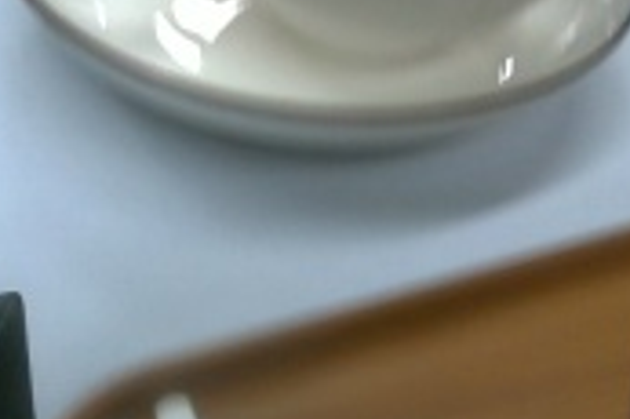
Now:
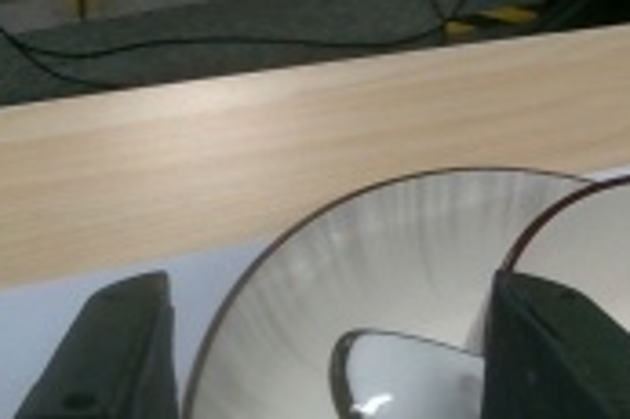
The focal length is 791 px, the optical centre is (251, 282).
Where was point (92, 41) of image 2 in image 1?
out of view
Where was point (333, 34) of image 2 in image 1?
out of view
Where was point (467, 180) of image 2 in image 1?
out of view
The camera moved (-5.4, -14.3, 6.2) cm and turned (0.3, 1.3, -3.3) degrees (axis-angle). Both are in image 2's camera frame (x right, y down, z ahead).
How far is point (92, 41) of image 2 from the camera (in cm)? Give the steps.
In image 1: out of view, so can't triangulate
Depth ≈ 138.4 cm
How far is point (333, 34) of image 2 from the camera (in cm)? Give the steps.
In image 1: out of view, so can't triangulate
Depth ≈ 149.1 cm
